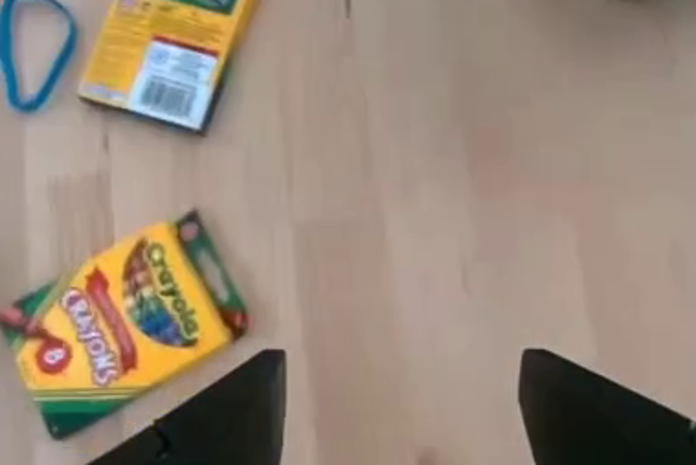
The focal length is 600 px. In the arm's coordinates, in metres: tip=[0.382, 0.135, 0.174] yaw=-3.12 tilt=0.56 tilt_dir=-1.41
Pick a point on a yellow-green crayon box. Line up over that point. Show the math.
Yellow-green crayon box: pixel (179, 13)
Going straight down, the gripper lands at: (405, 384)
Error right in the image ≈ -0.118 m
Error up in the image ≈ 0.194 m
Image right, in the arm's axes = (cos(yaw), sin(yaw)) = (cos(-3.12), sin(-3.12)) = (-1.000, -0.022)
Image up, in the arm's axes = (-sin(yaw), cos(yaw)) = (0.022, -1.000)
Move = error right × image right + error up × image up = -0.118 × (-1.000, -0.022) + 0.194 × (0.022, -1.000) = (0.122, -0.191) m
Target = tip + move = (0.382, 0.135) + (0.122, -0.191) = (0.504, -0.056) m
Distance to move = √(0.122² + (-0.191)²) = 0.227 m
Lined up already (within 0.02 m)? 0.227 ≥ 0.02, so no
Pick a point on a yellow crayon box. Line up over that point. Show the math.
Yellow crayon box: pixel (142, 313)
Going straight down, the gripper lands at: (405, 384)
Error right in the image ≈ -0.128 m
Error up in the image ≈ 0.034 m
Image right, in the arm's axes = (cos(yaw), sin(yaw)) = (cos(-3.12), sin(-3.12)) = (-1.000, -0.022)
Image up, in the arm's axes = (-sin(yaw), cos(yaw)) = (0.022, -1.000)
Move = error right × image right + error up × image up = -0.128 × (-1.000, -0.022) + 0.034 × (0.022, -1.000) = (0.129, -0.031) m
Target = tip + move = (0.382, 0.135) + (0.129, -0.031) = (0.511, 0.104) m
Distance to move = √(0.129² + (-0.031)²) = 0.133 m
Lined up already (within 0.02 m)? 0.133 ≥ 0.02, so no
